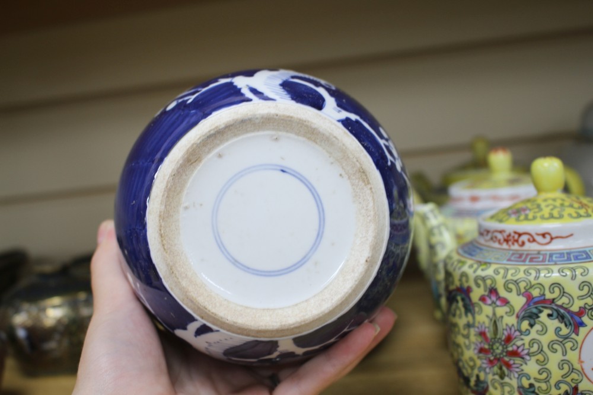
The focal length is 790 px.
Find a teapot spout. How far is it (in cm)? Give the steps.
Pixel: (434, 249)
Edge pixels: (429, 203), (442, 318)
Span in the image = sqrt((442 - 429)**2 + (318 - 203)**2) = 116 px
Physical span ~ 6.5 cm
Distance from the camera = focal length * physical span / span in the image = 790 * 6.5 / 116 = 44.3 cm
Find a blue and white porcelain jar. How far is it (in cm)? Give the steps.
Pixel: (264, 217)
Edge pixels: (127, 259), (404, 169)
Span in the image = sqrt((404 - 127)**2 + (259 - 169)**2) = 291 px
Physical span ~ 12.8 cm
Distance from the camera = focal length * physical span / span in the image = 790 * 12.8 / 291 = 34.7 cm
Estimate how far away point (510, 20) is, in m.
0.63
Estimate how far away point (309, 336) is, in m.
0.35
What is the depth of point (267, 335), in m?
0.34
